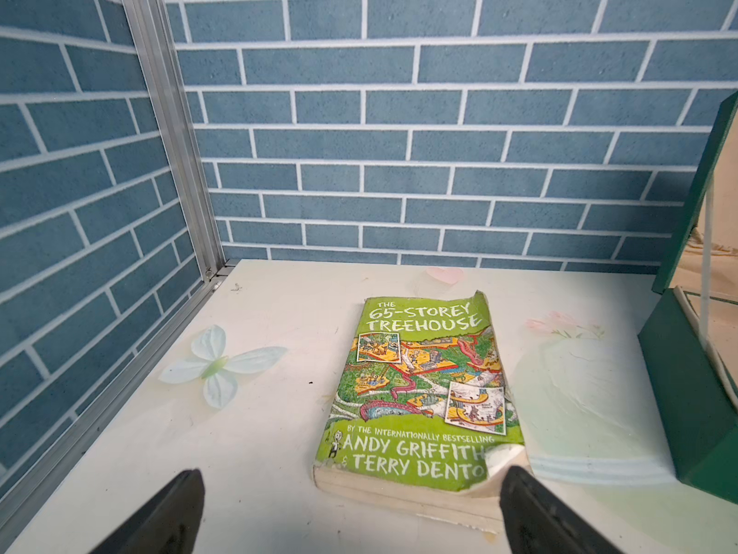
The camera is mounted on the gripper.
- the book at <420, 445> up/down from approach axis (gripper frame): 81 mm down
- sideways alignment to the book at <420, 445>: 45 mm to the right
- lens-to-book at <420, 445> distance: 199 mm
